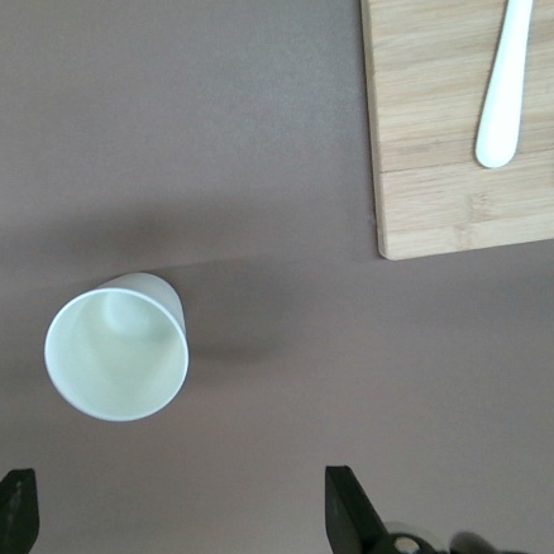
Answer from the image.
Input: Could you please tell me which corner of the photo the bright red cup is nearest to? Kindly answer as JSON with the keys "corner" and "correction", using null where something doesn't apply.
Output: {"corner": null, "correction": "There is no bright red cup in view; the cup is white and is on the left side of the photo."}
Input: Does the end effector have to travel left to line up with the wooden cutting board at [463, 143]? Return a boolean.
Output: False
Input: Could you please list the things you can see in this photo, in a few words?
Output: White cup, wooden board, white utensil handle, black gripper fingers, grey surface.
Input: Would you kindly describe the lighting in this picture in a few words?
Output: Soft, somewhat dim, with blurry shadows.
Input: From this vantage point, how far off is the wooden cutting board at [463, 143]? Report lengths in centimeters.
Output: Somewhere near 29.0cm.
